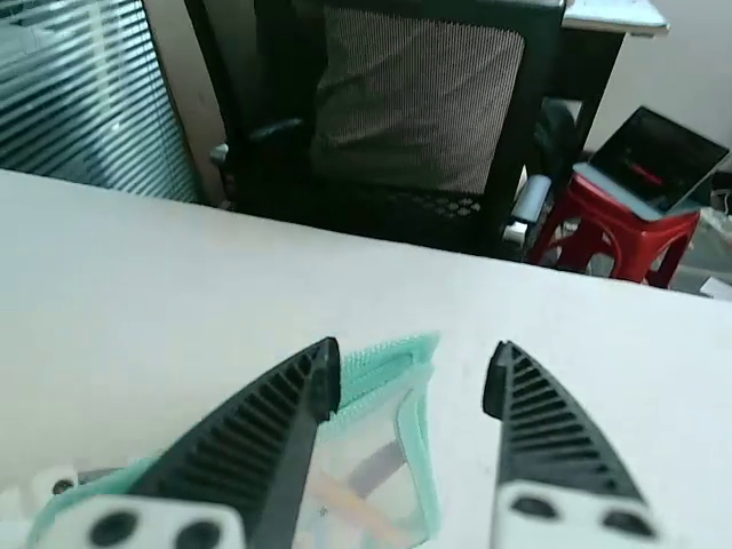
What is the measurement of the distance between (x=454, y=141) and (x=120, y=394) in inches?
20.81

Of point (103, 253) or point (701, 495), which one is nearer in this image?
point (701, 495)

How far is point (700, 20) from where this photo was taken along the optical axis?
1429mm

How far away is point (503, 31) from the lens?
60.0 centimetres

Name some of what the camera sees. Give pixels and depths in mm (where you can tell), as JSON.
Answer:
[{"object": "laptop", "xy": [658, 161]}, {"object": "red stool", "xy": [605, 229]}, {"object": "pouch", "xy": [384, 458], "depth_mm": 362}, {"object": "black mesh chair", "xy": [424, 102]}]

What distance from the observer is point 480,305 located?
47.4cm

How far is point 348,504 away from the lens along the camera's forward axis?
1.104 ft

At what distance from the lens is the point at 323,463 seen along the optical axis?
356 millimetres

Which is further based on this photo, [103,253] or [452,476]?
[103,253]

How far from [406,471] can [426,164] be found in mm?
511

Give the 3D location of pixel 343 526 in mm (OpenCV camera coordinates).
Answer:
(-22, 159, 326)

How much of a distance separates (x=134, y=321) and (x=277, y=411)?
0.38m

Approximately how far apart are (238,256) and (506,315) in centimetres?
26.1

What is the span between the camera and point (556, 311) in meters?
0.47

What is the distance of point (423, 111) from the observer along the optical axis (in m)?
0.71

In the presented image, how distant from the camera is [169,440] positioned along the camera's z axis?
359mm

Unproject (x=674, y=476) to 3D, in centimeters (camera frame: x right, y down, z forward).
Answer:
(21.0, 14.2, 36.5)

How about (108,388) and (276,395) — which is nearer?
(276,395)
